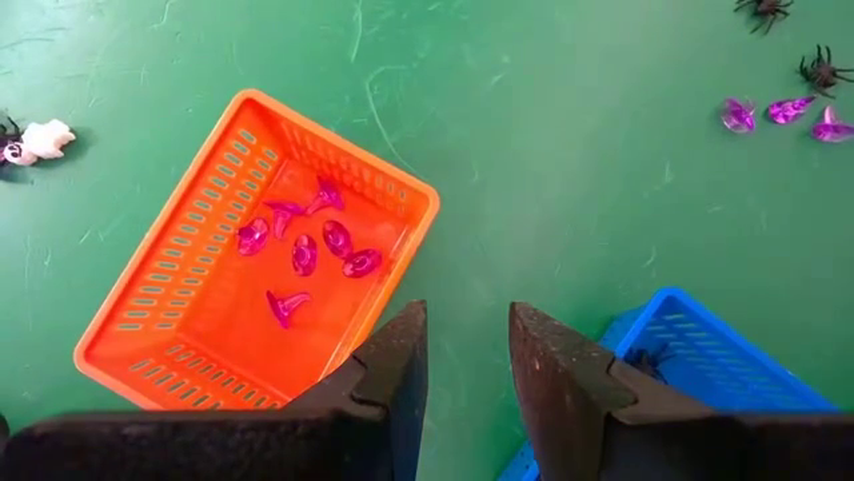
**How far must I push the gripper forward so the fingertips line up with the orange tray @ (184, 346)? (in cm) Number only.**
11

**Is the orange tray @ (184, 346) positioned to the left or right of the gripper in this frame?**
left

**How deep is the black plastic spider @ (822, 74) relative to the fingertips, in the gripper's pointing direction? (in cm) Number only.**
19

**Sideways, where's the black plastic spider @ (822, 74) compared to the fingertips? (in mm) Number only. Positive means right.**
235

